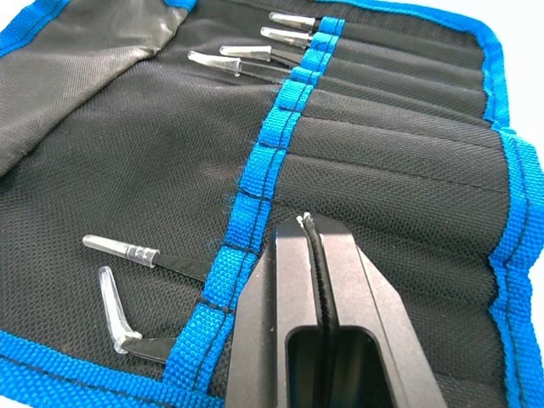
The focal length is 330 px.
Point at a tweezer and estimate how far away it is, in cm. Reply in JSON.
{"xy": [261, 71], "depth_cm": 16.1}
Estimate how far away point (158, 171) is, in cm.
12.3
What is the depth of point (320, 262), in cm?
7.3
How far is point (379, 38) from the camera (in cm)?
17.8
